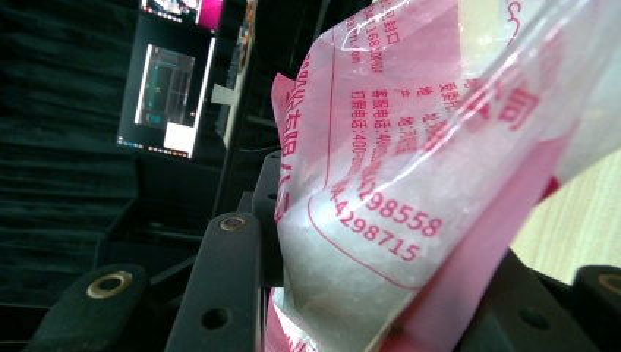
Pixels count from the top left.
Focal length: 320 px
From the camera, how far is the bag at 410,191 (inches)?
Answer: About 2.3 inches.
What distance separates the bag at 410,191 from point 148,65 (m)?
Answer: Just about 1.723 meters.
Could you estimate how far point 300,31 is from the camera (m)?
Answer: I'd estimate 1.112 meters.
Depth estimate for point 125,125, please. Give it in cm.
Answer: Estimated at 153.4 centimeters.
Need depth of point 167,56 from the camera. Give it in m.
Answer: 1.512 meters or so.
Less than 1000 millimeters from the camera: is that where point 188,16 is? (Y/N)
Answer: N.
